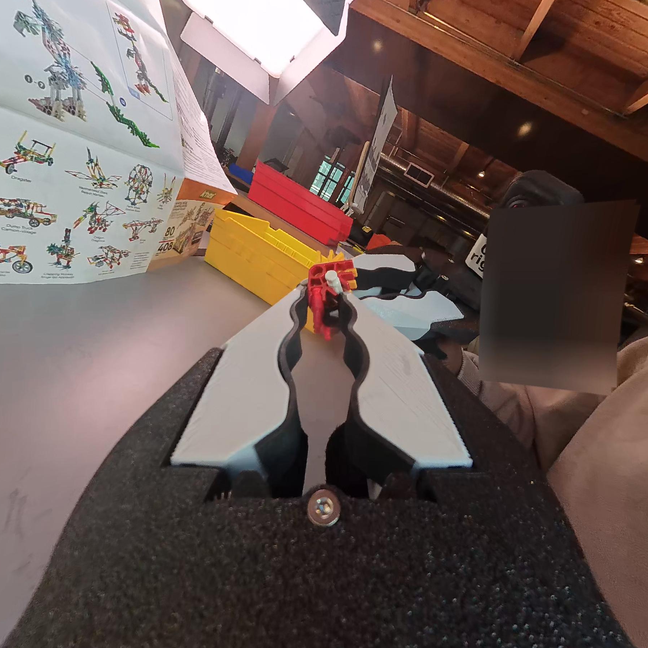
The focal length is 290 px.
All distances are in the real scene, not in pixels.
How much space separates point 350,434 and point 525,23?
4.691 meters

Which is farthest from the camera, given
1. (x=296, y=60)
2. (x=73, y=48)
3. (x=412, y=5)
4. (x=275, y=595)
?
(x=412, y=5)

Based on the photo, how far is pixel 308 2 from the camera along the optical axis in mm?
420

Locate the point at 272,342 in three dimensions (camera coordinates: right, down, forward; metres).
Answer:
(-0.017, 0.006, 0.099)

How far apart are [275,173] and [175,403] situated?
2.737ft

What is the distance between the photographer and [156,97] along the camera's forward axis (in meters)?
0.322

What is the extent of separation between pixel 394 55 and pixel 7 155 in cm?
456.1

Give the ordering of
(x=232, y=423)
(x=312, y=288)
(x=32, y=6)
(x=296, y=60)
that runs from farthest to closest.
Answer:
(x=296, y=60) → (x=32, y=6) → (x=312, y=288) → (x=232, y=423)

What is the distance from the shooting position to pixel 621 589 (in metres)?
0.188

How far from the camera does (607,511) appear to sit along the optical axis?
0.724 feet

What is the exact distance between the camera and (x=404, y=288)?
0.213 m

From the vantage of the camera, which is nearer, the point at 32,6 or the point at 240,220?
the point at 32,6

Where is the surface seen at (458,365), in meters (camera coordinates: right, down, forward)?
(0.117, 0.036, 0.249)

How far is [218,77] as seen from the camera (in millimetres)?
623

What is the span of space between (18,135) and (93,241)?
0.106 meters

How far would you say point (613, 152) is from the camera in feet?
10.125

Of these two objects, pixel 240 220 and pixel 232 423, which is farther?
pixel 240 220

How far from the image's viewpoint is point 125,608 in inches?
1.62

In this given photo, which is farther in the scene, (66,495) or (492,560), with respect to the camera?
(66,495)

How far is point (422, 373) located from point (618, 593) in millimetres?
253

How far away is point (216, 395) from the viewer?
80 millimetres

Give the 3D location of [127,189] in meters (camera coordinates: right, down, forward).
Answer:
(-0.211, -0.144, 0.317)

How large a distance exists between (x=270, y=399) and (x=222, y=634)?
1.77 inches
